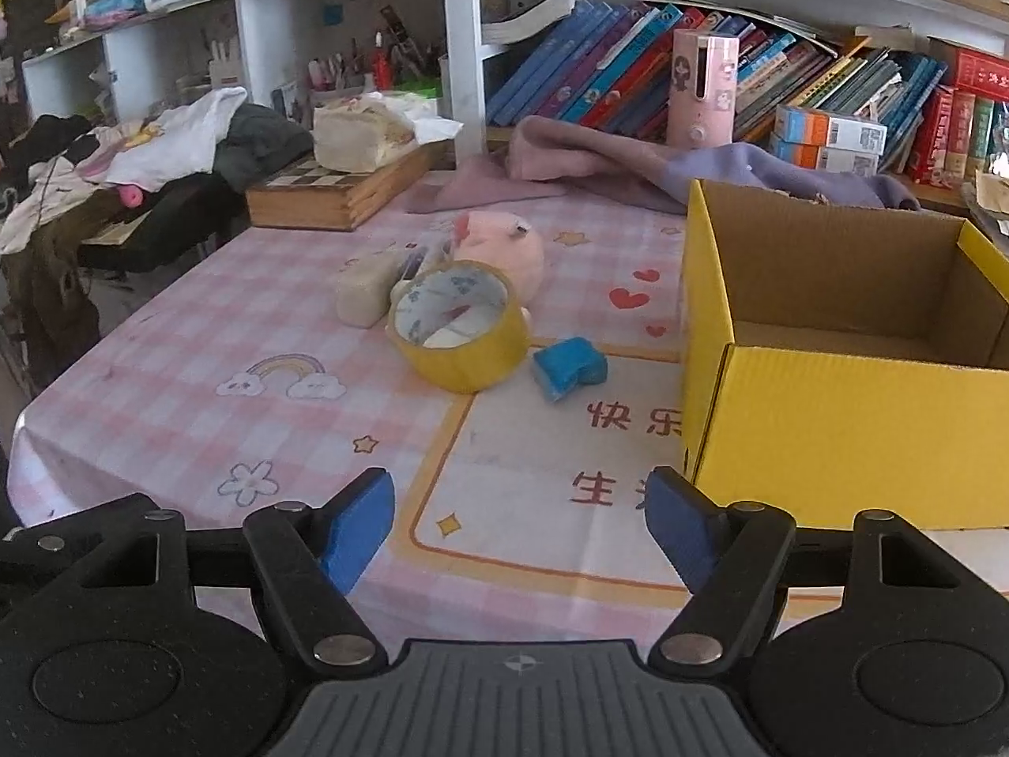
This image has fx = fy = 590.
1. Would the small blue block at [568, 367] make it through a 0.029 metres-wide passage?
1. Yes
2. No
2
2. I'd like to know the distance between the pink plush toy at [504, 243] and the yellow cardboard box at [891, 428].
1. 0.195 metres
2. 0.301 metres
2
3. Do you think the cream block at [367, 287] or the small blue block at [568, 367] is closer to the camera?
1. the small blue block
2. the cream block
1
